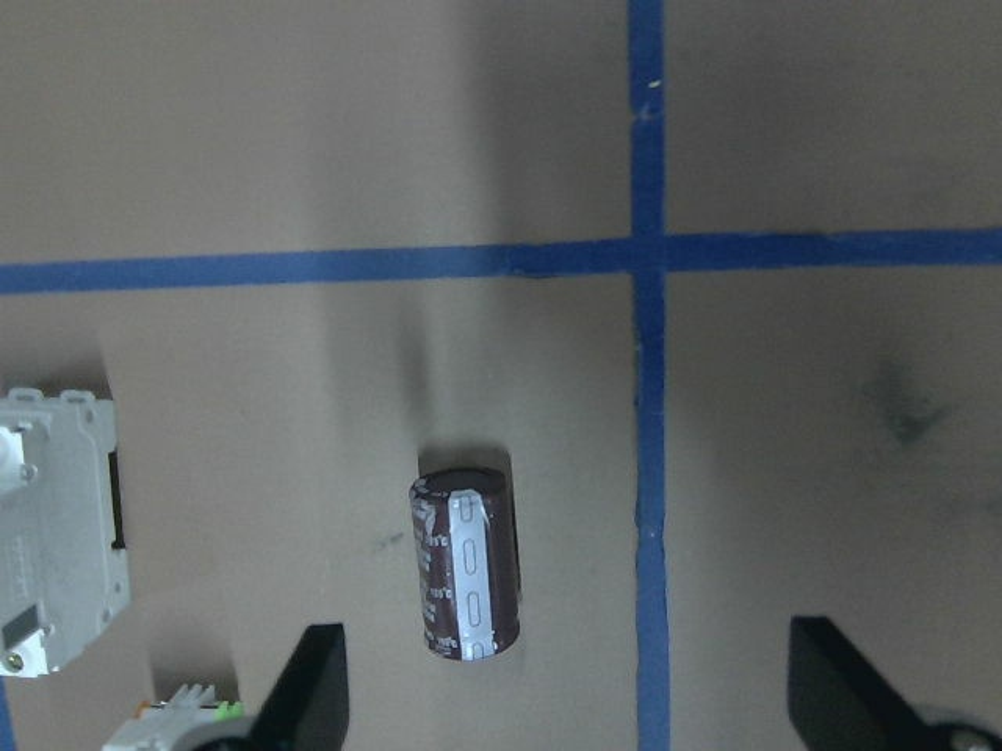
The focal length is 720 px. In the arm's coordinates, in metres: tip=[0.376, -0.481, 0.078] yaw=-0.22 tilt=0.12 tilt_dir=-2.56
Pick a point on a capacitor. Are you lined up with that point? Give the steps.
Capacitor: at (465, 564)
Going straight down, the gripper lands at: (562, 512)
Error right in the image ≈ -0.028 m
Error up in the image ≈ -0.004 m
Image right, in the arm's axes = (cos(yaw), sin(yaw)) = (cos(-0.22), sin(-0.22)) = (0.976, -0.218)
Image up, in the arm's axes = (-sin(yaw), cos(yaw)) = (0.218, 0.976)
Move = error right × image right + error up × image up = -0.028 × (0.976, -0.218) + (-0.004) × (0.218, 0.976) = (-0.028, 0.002) m
Goal = tip + move = (0.376, -0.481) + (-0.028, 0.002) = (0.348, -0.479) m
Length of the move = √((-0.028)² + 0.002²) = 0.028 m
Lined up (within 0.02 m)? 0.028 ≥ 0.02, so no
